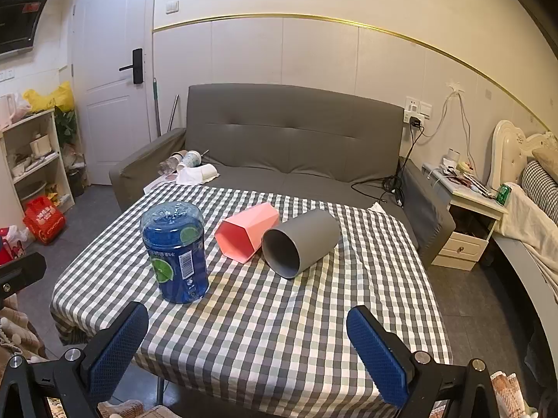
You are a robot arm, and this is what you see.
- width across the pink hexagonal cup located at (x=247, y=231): 5.3 centimetres
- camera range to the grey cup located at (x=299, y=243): 28.2 centimetres
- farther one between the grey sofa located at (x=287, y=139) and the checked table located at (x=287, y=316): The grey sofa
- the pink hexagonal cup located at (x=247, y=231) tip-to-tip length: 10.7 centimetres
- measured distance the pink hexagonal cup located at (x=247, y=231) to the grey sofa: 94.4 centimetres
